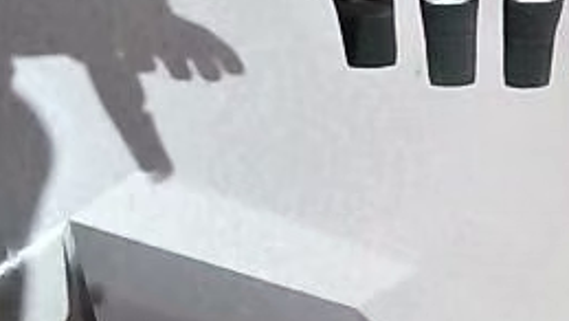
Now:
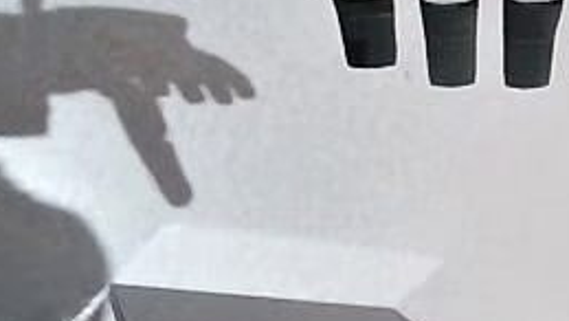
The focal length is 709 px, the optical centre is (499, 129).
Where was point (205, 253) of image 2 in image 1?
[174, 211]
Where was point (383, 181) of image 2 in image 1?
[371, 175]
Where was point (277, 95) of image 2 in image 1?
[283, 64]
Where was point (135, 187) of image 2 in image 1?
[116, 126]
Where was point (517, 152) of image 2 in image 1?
[509, 175]
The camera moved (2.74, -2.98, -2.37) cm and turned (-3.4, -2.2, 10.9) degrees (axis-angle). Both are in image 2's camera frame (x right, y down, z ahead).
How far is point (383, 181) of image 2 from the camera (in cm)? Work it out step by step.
Match in image 1: (371, 175)
Lens distortion: small
With the camera's turn undone = (371, 175) rotated by (3.4, 2.2, -10.9) degrees = (406, 154)
Disparity in y = 154 − 181 = -27 px
Pixels from centre = 154 − 129 = 25 px
Depth = (focal length × move down − pixels from centre × move ahead) ÷ disparity = (709 × (-2.98) − 25 × (-2.37)) ÷ (-27) = (-2112.82 − (-59.25)) ÷ (-27) = -2053.57 ÷ (-27) = 76.1 cm
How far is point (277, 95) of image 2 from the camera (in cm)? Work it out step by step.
Match in image 1: (283, 64)
Lens distortion: small
With the camera's turn undone = (283, 64) rotated by (3.4, 2.2, -10.9) degrees = (299, 62)
Disparity in y = 62 − 95 = -33 px
Pixels from centre = 62 − 129 = -67 px
Depth = (focal length × move down − pixels from centre × move ahead) ÷ disparity = (709 × (-2.98) − (-67) × (-2.37)) ÷ (-33) = (-2112.82 − 158.79) ÷ (-33) = -2271.61 ÷ (-33) = 68.8 cm
